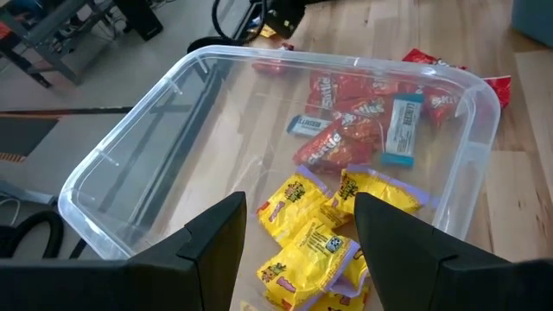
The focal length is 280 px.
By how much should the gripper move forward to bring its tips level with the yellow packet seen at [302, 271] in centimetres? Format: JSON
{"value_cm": 8.0}
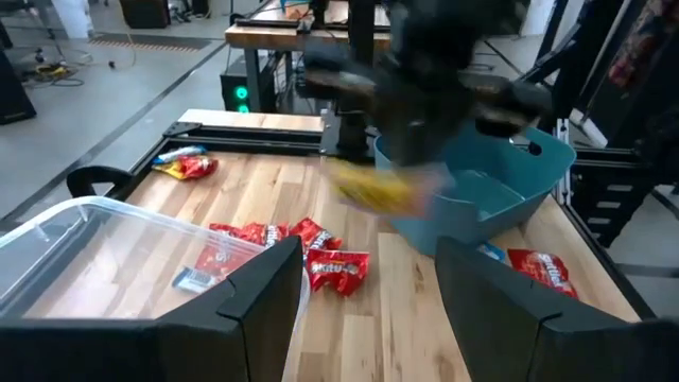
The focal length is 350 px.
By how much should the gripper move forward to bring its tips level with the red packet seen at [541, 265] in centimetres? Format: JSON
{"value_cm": 30.9}
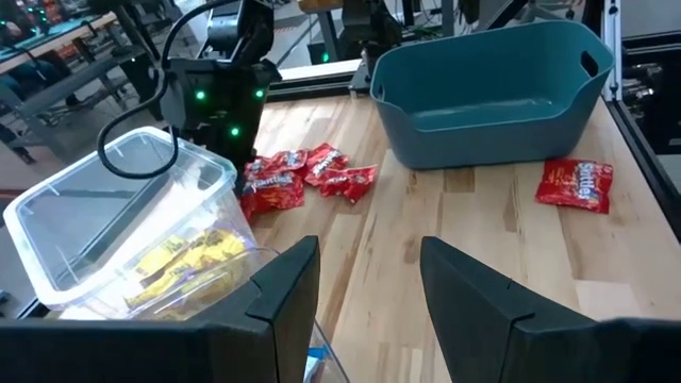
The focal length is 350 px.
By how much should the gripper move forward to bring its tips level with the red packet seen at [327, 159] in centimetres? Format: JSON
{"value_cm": 43.9}
